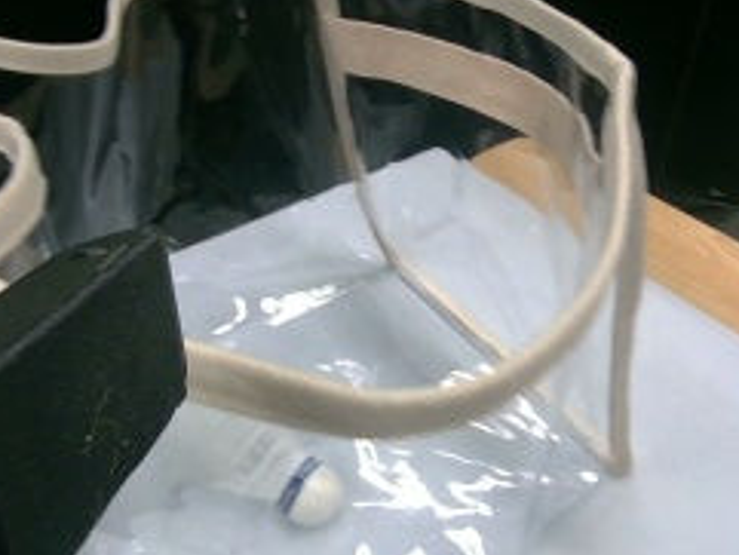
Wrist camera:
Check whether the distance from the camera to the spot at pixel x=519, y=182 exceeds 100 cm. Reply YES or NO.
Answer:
NO
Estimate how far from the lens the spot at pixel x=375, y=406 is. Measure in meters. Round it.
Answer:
0.10 m
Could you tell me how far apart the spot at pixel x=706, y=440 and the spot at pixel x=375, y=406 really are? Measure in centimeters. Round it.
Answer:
28 cm
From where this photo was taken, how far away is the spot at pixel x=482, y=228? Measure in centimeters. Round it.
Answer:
47 cm
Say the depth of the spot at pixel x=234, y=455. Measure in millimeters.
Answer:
349 mm
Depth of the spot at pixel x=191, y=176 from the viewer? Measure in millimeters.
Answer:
381 mm
